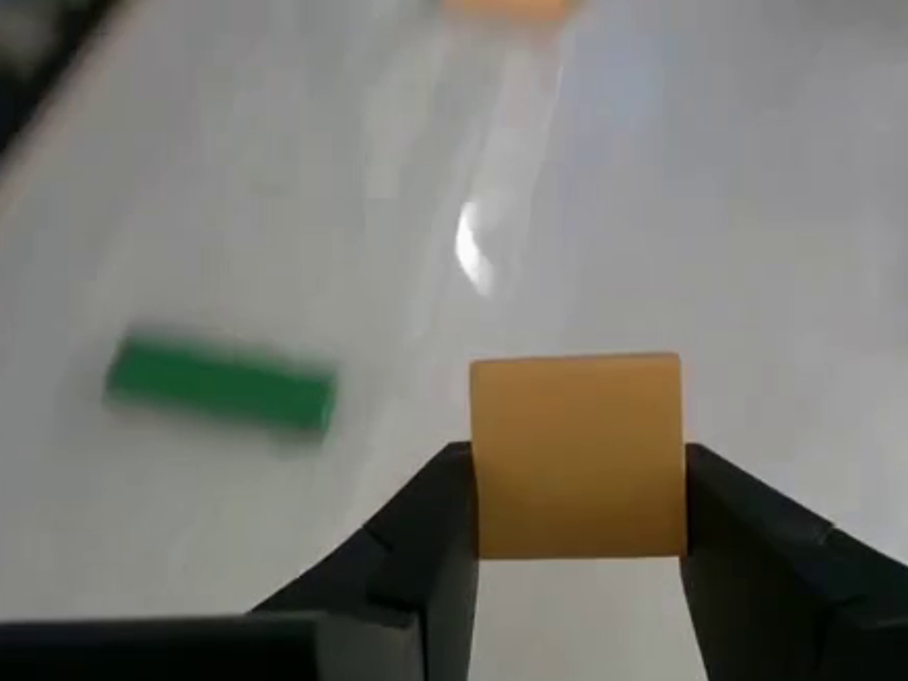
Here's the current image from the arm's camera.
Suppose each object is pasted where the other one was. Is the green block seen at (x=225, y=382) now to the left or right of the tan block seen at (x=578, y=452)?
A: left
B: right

B

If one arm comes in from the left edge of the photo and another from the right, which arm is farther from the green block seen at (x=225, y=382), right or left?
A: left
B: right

B

